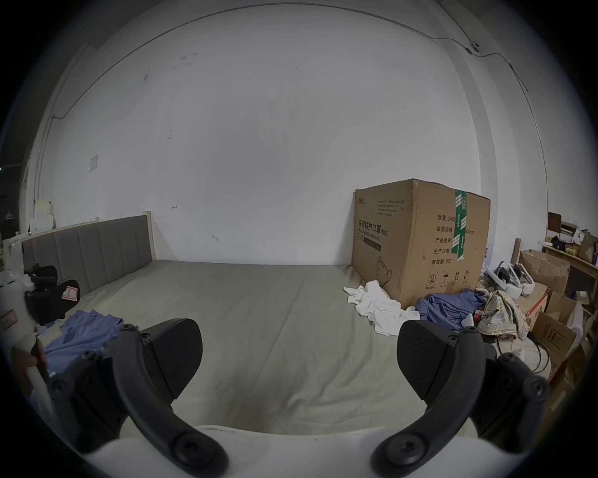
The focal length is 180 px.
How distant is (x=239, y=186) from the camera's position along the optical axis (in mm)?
1067

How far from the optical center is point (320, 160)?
104.8 centimetres

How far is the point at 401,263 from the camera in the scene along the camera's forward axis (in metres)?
0.56

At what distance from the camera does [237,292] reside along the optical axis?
0.74 meters

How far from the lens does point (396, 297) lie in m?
0.58

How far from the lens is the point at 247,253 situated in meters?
1.15

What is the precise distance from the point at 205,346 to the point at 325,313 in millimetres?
420

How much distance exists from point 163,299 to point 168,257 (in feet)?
2.34

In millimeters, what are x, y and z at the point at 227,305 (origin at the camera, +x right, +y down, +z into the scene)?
(-281, 257, 630)

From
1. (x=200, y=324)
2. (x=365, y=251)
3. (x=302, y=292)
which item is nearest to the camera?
(x=200, y=324)

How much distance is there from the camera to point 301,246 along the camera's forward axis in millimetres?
1152

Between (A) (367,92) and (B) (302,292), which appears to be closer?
(B) (302,292)

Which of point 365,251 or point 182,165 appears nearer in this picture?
point 365,251

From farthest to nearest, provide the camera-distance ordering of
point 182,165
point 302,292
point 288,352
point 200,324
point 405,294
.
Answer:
1. point 182,165
2. point 302,292
3. point 405,294
4. point 200,324
5. point 288,352

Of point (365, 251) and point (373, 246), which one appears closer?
point (373, 246)

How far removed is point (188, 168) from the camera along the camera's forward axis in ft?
3.37

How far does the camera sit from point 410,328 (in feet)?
0.24

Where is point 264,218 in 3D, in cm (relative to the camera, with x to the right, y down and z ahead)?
(-22.1, -13.3, 111.2)

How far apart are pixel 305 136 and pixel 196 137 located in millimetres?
767

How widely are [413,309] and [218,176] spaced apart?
4.169 ft

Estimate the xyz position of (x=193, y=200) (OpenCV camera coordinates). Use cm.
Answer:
(-72.8, -27.1, 107.3)

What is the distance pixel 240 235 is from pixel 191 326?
1.10m

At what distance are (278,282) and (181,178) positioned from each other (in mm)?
995
